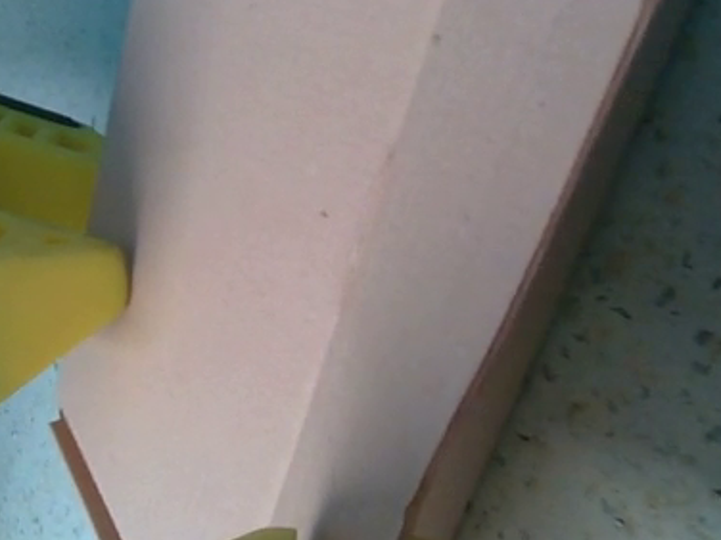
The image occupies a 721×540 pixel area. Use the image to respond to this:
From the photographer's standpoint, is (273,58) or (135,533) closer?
(273,58)

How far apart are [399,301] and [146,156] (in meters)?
0.091

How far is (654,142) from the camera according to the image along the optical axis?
4.48 inches

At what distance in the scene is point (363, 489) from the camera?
0.082m

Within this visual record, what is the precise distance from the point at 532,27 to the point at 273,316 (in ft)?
0.204

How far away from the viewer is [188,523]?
0.464ft

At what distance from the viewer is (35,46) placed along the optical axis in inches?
13.77

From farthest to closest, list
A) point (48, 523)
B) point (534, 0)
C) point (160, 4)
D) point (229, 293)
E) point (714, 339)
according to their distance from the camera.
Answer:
point (48, 523)
point (160, 4)
point (229, 293)
point (714, 339)
point (534, 0)

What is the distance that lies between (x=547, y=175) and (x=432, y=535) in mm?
87

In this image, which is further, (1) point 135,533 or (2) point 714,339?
(1) point 135,533

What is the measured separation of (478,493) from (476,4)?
88 mm

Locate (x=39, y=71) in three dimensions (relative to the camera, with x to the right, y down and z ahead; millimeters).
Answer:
(-150, -93, 344)

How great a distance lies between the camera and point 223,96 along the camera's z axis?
0.434 feet

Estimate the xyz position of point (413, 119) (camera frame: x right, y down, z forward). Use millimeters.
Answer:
(6, -18, 89)

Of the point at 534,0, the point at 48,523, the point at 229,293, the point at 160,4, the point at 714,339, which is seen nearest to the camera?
the point at 534,0

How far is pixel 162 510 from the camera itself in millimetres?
150

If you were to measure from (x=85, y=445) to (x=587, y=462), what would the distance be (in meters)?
0.121

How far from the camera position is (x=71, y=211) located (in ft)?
0.624

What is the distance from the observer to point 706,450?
0.106 m

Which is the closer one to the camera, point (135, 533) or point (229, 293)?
point (229, 293)

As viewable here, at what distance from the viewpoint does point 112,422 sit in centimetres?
16.8

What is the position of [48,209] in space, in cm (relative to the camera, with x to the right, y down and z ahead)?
(-8.1, -1.6, 19.0)

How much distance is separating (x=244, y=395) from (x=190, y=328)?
0.021 meters
